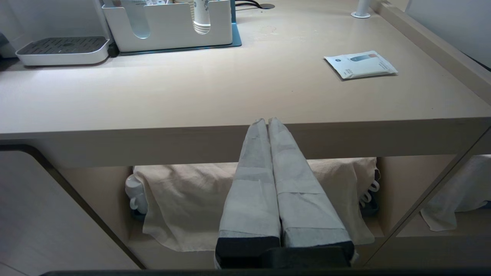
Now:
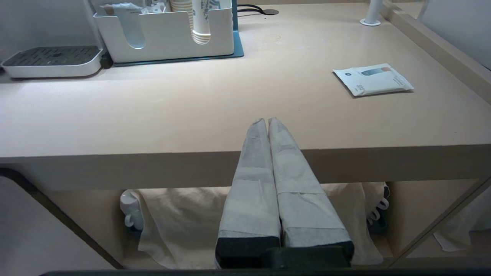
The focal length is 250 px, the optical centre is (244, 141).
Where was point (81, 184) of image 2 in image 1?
[93, 160]
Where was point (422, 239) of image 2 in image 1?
[410, 216]
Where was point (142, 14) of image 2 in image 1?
[146, 6]
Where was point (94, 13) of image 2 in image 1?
[102, 5]
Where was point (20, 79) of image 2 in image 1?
[33, 67]
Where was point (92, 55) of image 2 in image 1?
[100, 44]
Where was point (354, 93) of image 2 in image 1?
[343, 76]
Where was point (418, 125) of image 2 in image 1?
[400, 103]
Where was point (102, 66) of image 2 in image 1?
[109, 55]
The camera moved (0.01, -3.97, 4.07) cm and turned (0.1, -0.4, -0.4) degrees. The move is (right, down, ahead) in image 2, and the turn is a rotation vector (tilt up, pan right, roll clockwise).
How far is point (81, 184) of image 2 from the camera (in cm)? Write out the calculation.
Match in image 1: (93, 160)
Lens distortion: small
With the camera's turn undone = (93, 160) rotated by (-0.1, 0.4, 0.4) degrees = (95, 159)
Shift in y = 159 - 184 = -25 px
Pixels from centre = 159 - 141 = 18 px
Depth = (focal length * move down - pixels from centre * move ahead) / shift = (250 * (-3.97) - 18 * 4.07) / (-25) = (-992.5 - 73.26) / (-25) = -1065.76 / (-25) = 42.6 cm
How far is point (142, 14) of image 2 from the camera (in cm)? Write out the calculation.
Match in image 1: (146, 6)
Lens distortion: small
With the camera's turn undone = (146, 6) rotated by (-0.1, 0.4, 0.4) degrees = (149, 6)
Shift in y = 6 - 14 = -8 px, too small to triangulate
Depth: about 49.9 cm
